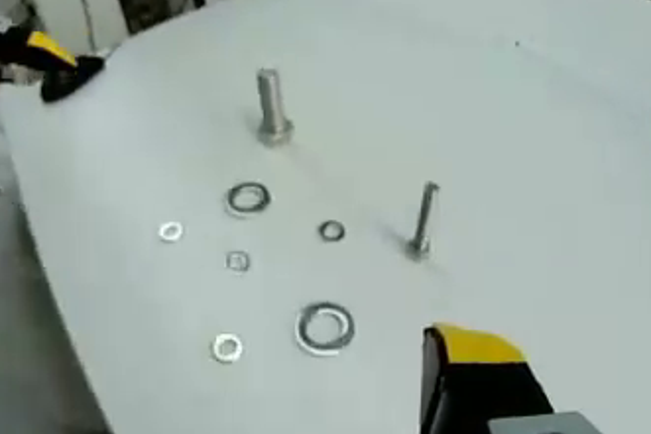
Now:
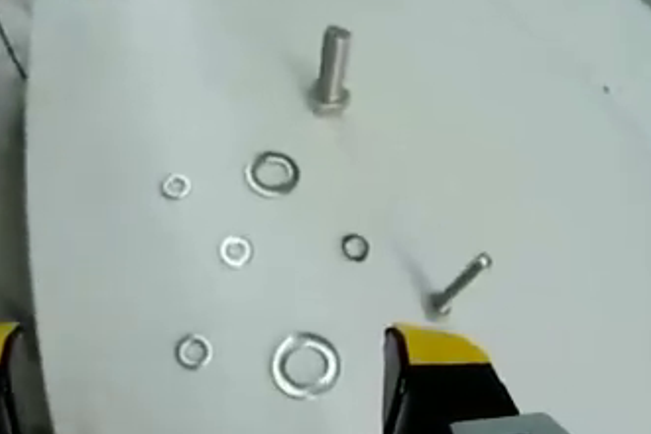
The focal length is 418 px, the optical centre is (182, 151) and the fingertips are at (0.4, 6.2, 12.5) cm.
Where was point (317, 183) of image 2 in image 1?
[286, 196]
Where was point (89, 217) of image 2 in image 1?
[101, 272]
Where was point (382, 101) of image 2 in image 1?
[324, 120]
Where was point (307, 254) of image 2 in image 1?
[295, 247]
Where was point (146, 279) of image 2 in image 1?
[165, 305]
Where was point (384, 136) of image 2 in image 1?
[332, 146]
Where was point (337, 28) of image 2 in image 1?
[265, 70]
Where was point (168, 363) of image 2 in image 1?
[206, 363]
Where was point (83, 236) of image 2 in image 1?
[100, 288]
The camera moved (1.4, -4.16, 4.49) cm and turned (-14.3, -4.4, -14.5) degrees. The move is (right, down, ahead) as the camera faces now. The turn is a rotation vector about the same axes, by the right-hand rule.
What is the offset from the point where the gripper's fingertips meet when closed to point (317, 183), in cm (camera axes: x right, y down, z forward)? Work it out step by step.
Same point in image 1: (286, 196)
Lens distortion: small
With the camera's turn undone = (286, 196) rotated by (14.3, 4.4, 14.5) degrees = (319, 121)
Disparity in y = 121 - 183 = -62 px
Pixels from centre = 121 - 151 = -30 px
Depth = (focal length * move down - pixels from centre * move ahead) / disparity = (418 * (-4.16) - (-30) * 4.49) / (-62) = (-1738.88 - (-134.7)) / (-62) = -1604.18 / (-62) = 25.9 cm
Right of the camera ~ 8.6 cm
Down from the camera ~ 2.1 cm
Offset = (right, down, depth) - fingertips = (8.6, 2.1, 25.9) - (0.4, 6.2, 12.5) = (8.2, -4.1, 13.4) cm
Would the fingertips close on that exact spot? no
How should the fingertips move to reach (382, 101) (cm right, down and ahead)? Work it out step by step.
Same point in image 1: (324, 120)
Lens distortion: too large to triangulate
Depth ~ 29.8 cm
Right of the camera ~ 15.5 cm
Down from the camera ~ -3.9 cm
Offset = (right, down, depth) - fingertips = (15.5, -3.9, 29.8) - (0.4, 6.2, 12.5) = (15.1, -10.1, 17.3) cm
Would the fingertips close on that exact spot? no
